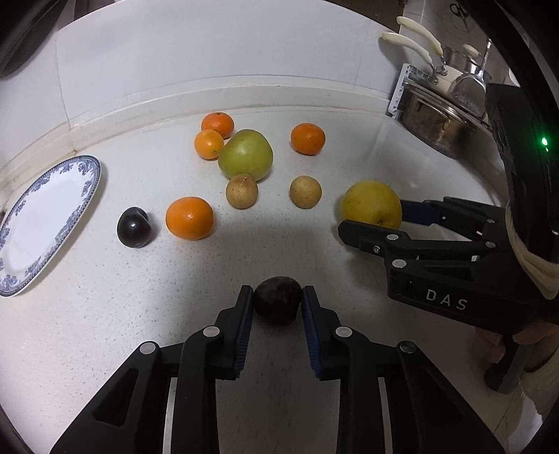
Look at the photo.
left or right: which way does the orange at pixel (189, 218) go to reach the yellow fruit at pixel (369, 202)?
Right.
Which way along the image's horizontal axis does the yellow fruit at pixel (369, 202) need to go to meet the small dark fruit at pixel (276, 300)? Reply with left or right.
Left.
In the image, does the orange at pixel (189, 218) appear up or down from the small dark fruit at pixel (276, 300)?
Up.
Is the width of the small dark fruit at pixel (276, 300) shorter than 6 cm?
Yes.
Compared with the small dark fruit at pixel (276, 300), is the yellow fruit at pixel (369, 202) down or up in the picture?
Up.
